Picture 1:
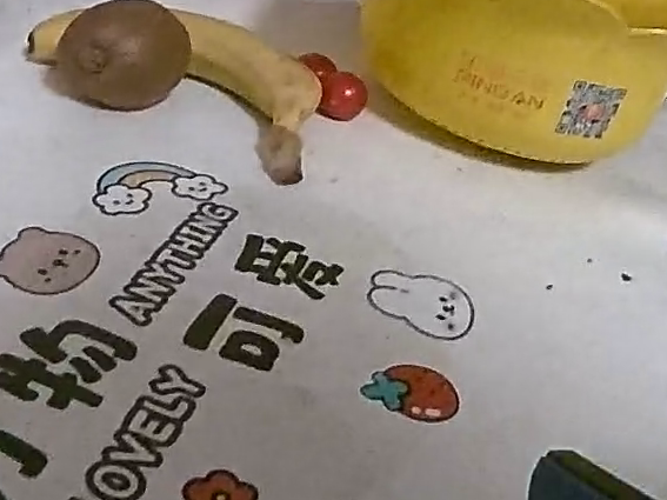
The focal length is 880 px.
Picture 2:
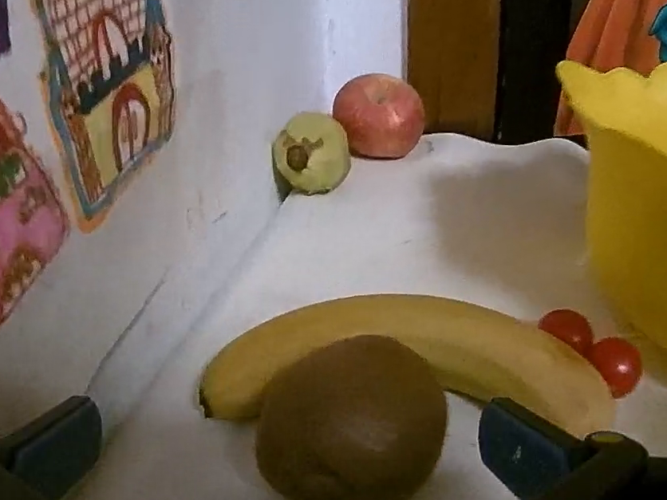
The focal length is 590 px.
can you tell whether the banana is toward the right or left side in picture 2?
Right
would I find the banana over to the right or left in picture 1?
Left
